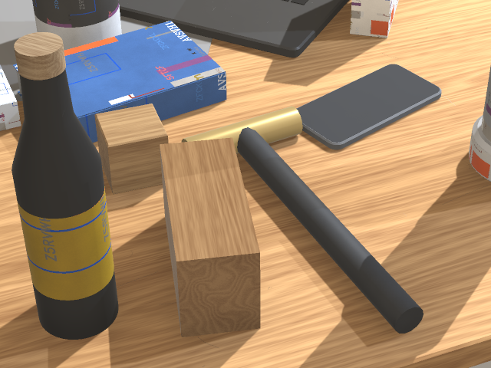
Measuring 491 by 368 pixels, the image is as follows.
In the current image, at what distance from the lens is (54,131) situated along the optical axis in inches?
26.20

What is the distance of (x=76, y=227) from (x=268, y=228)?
0.209 m

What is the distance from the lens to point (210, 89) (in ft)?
3.262

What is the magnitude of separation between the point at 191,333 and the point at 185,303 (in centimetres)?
3.0

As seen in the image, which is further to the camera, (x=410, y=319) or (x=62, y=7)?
(x=62, y=7)

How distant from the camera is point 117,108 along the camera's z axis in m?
0.950

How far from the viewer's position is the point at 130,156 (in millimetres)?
878

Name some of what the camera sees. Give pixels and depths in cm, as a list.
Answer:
- block [210,238]: 73.6 cm
- hammer [316,212]: 83.6 cm

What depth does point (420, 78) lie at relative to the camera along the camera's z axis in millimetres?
1026

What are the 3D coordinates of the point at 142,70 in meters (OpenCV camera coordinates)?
(-0.099, -0.109, 0.996)

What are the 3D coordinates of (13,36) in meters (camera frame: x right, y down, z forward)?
(-0.249, -0.159, 1.115)

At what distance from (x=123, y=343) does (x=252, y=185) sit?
0.688ft

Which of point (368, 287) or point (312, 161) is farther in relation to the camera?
point (312, 161)

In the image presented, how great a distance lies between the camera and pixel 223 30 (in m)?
1.096

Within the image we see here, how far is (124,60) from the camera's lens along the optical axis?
3.318ft

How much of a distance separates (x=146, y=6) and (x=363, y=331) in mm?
521

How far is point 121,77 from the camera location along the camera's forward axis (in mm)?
987

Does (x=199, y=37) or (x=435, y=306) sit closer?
(x=435, y=306)
